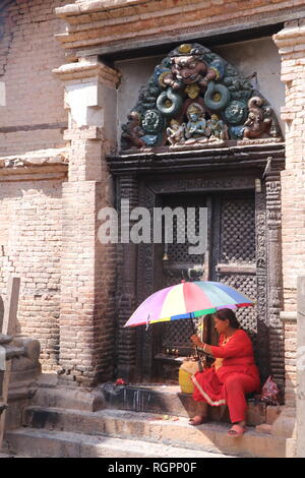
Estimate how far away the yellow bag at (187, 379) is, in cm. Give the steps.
Edge pixels: (192, 359), (182, 393)
True size: about 39.4 cm
Apparent size = sqrt((192 - 182)^2 + (393 - 359)^2) = 35 px
Focal length: about 570 px
Distance = focal length * true size / apparent size = 570 * 39.4 / 35 = 641.7 cm
